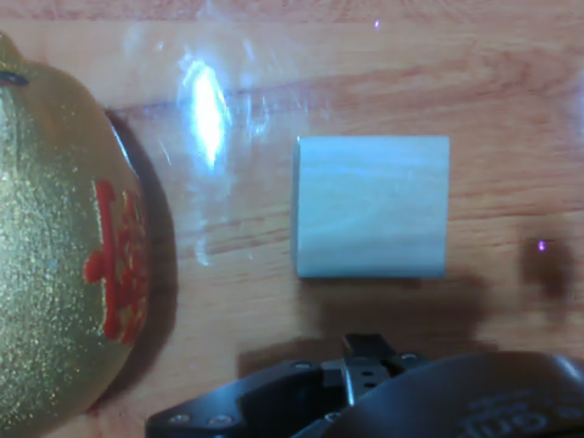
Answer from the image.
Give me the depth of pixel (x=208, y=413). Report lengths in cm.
10.9 centimetres
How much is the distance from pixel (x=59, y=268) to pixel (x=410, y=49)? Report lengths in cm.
19.9 centimetres
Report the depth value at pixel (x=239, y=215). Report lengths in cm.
27.4 centimetres
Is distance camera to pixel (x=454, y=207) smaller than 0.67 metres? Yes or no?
Yes
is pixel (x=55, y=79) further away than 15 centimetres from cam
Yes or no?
Yes
